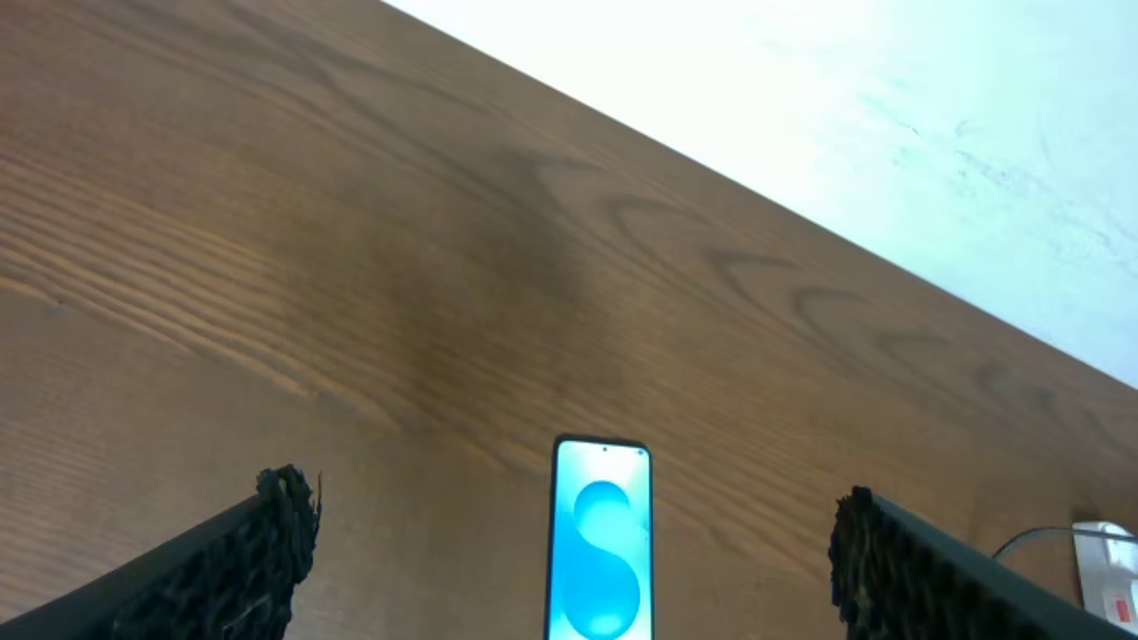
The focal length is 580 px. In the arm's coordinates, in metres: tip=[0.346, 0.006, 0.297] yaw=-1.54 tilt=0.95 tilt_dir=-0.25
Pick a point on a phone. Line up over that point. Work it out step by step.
Phone: pixel (598, 576)
Spot straight below the gripper: (391, 570)
Gap right in the picture ~ 0.134 m
Gap up in the picture ~ -0.001 m
Picture right, in the arm's axes = (cos(yaw), sin(yaw)) = (cos(-1.54), sin(-1.54)) = (0.031, -1.000)
Picture up, in the arm's axes = (-sin(yaw), cos(yaw)) = (1.000, 0.031)
Move = gap right * picture right + gap up * picture up = 0.134 * (0.031, -1.000) + (-0.001) * (1.000, 0.031) = (0.003, -0.134) m
Target = tip + move = (0.346, 0.006) + (0.003, -0.134) = (0.349, -0.128) m
Length of the move = sqrt(0.003**2 + (-0.134)**2) = 0.134 m
Already lined up (within 0.02 m)? 0.134 >= 0.02, so no
